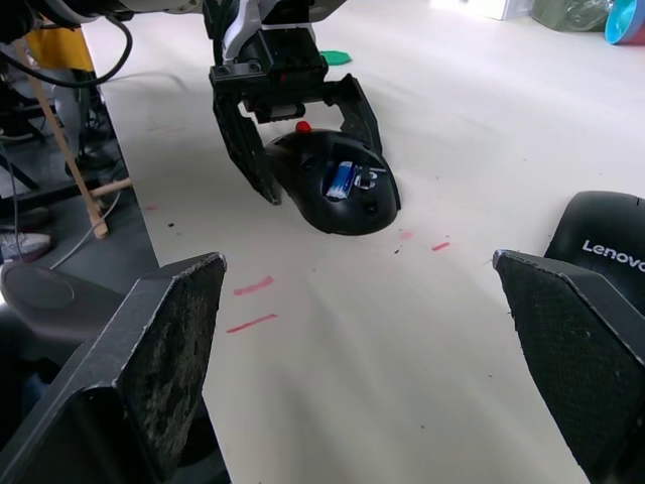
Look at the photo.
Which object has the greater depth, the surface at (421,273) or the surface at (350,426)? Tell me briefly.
Looks like the surface at (421,273).

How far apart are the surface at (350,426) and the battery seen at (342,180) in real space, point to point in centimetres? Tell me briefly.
12.9 centimeters

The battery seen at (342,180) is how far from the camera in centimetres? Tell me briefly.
Roughly 22.1 centimeters from the viewpoint.

